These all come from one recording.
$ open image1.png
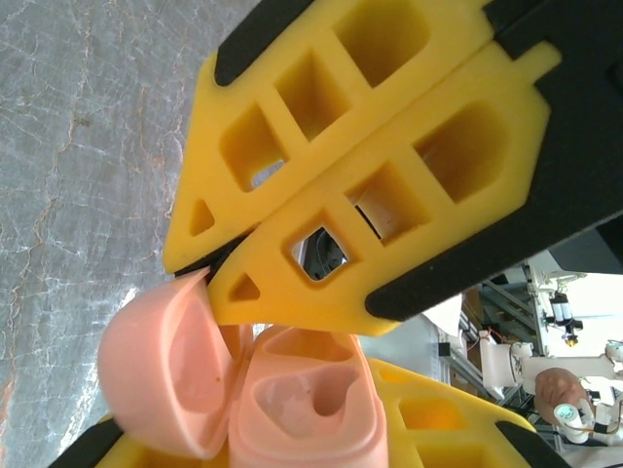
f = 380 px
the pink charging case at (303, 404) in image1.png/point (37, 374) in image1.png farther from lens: point (37, 374) in image1.png
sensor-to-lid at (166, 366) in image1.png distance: 49 mm
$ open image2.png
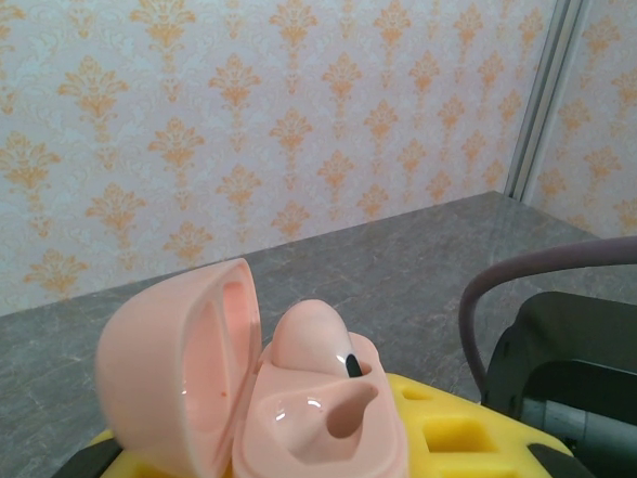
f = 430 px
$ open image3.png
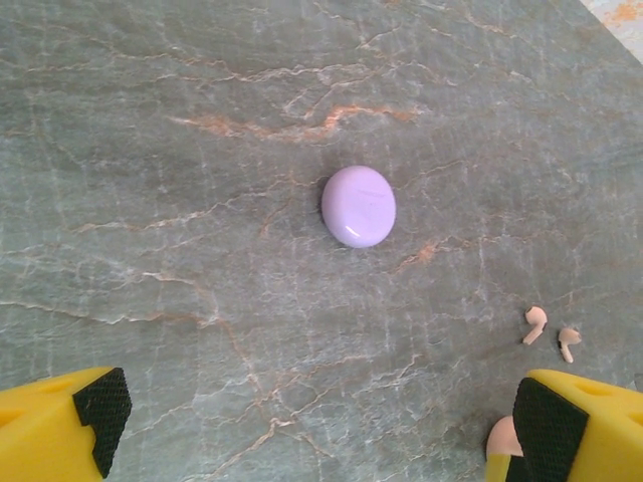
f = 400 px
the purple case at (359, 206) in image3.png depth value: 228 mm
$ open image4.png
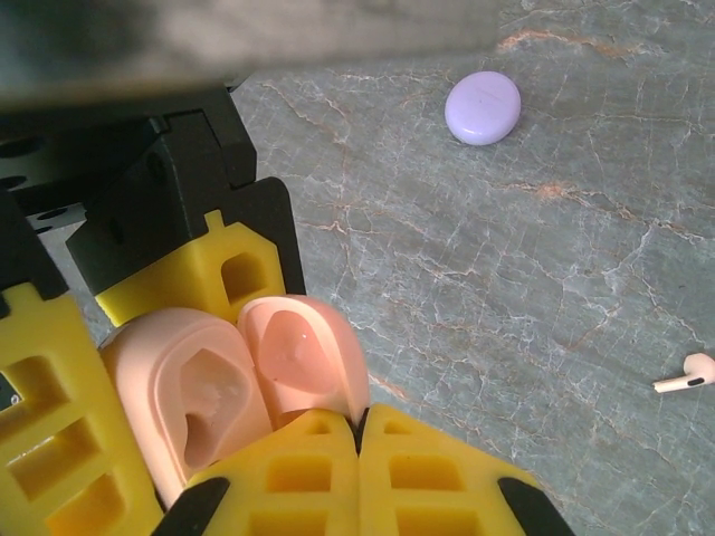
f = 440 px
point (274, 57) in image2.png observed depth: 482 mm
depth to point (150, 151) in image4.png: 74 mm
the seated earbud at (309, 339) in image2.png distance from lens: 78 mm
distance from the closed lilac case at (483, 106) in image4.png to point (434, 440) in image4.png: 258 mm
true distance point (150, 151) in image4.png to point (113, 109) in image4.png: 9 mm
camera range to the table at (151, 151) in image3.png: 192 mm
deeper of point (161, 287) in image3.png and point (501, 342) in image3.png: point (501, 342) in image3.png
